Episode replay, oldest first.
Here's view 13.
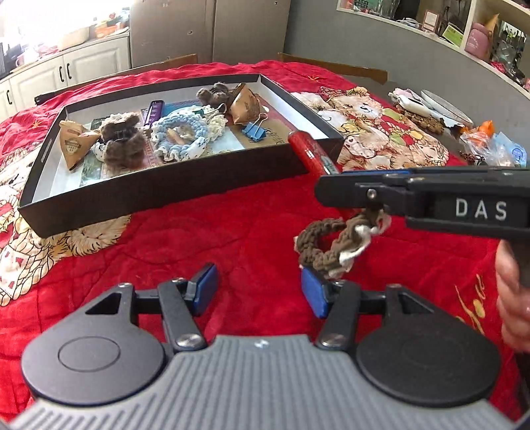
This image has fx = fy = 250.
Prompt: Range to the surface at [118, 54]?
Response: 112.0 cm

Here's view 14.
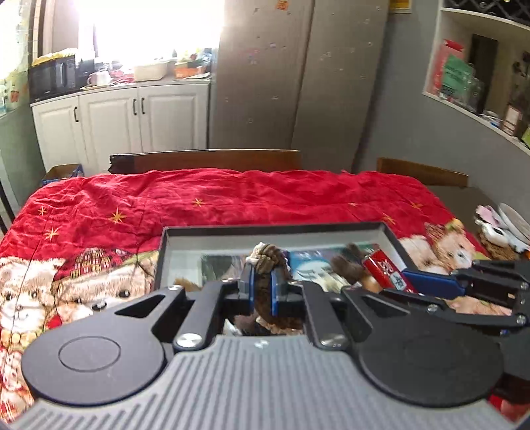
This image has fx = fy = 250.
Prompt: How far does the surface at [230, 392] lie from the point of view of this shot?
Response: 4.2 cm

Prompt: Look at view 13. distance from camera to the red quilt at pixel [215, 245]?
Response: 18.0 cm

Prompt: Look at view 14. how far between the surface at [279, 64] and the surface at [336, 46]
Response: 33.9 cm

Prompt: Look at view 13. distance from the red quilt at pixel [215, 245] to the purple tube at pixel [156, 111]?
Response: 20.8 cm

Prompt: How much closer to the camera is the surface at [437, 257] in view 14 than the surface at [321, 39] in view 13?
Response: 75.6 cm

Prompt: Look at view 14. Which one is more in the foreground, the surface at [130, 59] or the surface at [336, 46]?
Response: the surface at [336, 46]

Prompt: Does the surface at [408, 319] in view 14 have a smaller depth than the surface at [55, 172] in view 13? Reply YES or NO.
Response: YES

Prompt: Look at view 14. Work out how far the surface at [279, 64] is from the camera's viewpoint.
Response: 106.2 cm

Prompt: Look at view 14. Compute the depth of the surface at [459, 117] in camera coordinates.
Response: 78.5 cm

